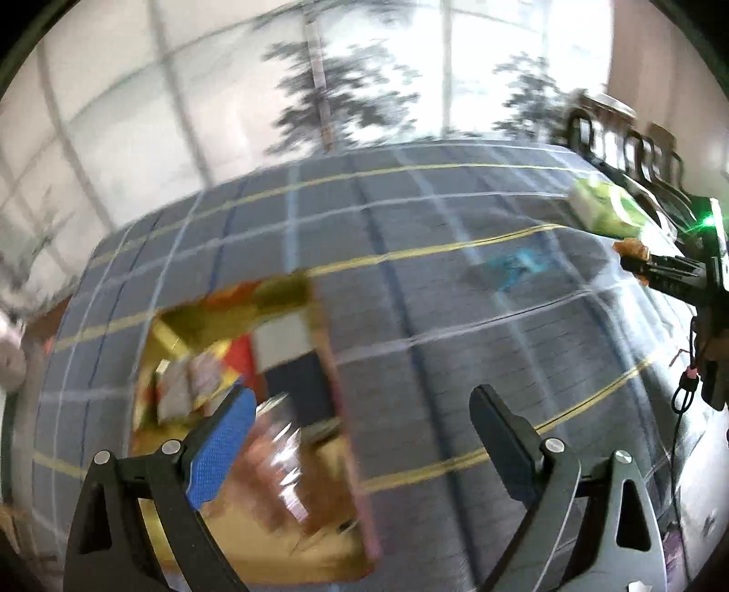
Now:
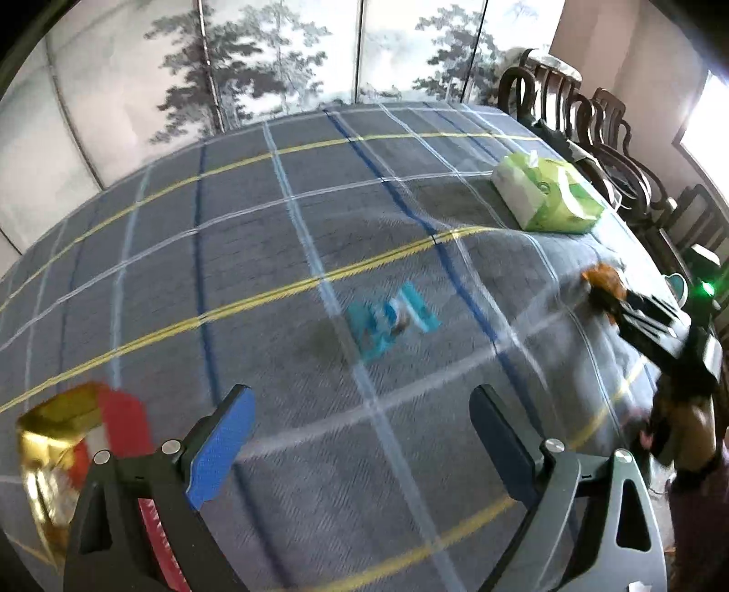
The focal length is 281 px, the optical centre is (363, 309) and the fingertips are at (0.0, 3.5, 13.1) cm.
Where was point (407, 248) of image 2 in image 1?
[518, 233]
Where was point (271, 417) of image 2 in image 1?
[443, 316]
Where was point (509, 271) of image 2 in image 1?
[582, 252]
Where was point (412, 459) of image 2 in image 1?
[538, 352]
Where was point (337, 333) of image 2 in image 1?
[481, 274]
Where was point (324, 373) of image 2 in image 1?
[476, 294]
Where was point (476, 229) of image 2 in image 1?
[559, 226]
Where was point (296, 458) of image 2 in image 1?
[461, 343]
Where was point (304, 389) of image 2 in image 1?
[463, 302]
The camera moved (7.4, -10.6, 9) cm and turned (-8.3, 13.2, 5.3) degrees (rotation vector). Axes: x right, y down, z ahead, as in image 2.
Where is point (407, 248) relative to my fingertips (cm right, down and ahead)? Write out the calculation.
Same point in image 1: (518, 233)
Lens distortion: too large to triangulate
Depth by eye ≈ 23.8 cm
Right of the camera ≈ 3.8 cm
Down from the camera ≈ -5.3 cm
Offset = (right, down, depth) - fingertips = (3.8, -5.3, 23.8) - (0.0, 3.5, 13.1) = (3.8, -8.8, 10.7) cm
Between the fingers? no
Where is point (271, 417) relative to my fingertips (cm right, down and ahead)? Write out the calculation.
Same point in image 1: (443, 316)
Lens distortion: small
Without the rotation = (443, 316) rotated by (8.3, -13.2, -5.3) degrees = (375, 271)
Parallax in y = 271 - 417 = -146 px
Pixels from centre = 271 - 309 = -38 px
Depth = (focal length * move down - pixels from centre * move ahead) / parallax = (281 * (-10.6) - (-38) * 9) / (-146) = (-2978.6 - (-342)) / (-146) = -2636.6 / (-146) = 18.1 cm
Right of the camera ≈ -6.5 cm
Down from the camera ≈ 7.6 cm
Offset = (right, down, depth) - fingertips = (-6.5, 7.6, 18.1) - (0.0, 3.5, 13.1) = (-6.5, 4.1, 5.0) cm
Between the fingers? no
